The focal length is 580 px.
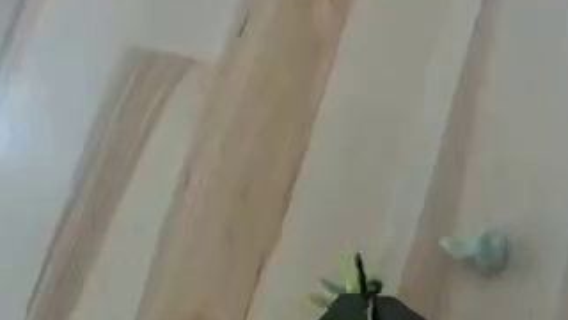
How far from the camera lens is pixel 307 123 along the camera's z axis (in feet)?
0.659

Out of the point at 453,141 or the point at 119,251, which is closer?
the point at 453,141

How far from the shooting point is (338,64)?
0.668 feet

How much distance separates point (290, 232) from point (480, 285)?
0.063 metres

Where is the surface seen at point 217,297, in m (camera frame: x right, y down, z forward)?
(-0.023, 0.047, 0.193)

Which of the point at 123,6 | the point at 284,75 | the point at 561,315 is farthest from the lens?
the point at 123,6

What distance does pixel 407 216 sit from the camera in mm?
182

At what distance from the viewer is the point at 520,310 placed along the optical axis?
0.164 m

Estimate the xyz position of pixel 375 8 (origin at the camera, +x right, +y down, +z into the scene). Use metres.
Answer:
(0.032, -0.052, 0.205)

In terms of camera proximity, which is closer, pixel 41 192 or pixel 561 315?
pixel 561 315

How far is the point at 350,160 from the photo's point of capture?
0.193 metres

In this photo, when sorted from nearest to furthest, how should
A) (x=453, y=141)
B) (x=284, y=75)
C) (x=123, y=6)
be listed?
(x=453, y=141)
(x=284, y=75)
(x=123, y=6)

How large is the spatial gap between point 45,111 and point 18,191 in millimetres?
33

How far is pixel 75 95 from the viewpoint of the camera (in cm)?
23.4

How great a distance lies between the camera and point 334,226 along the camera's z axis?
18.8cm

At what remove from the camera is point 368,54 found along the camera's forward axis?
0.201m

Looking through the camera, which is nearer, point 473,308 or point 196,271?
point 473,308

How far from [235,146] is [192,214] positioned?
0.092 feet

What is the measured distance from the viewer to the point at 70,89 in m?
0.235

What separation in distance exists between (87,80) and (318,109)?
95 mm

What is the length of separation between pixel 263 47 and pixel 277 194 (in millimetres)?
55

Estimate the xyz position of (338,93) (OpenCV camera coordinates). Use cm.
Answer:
(1.9, -2.2, 20.1)

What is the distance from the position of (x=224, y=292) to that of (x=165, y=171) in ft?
0.164
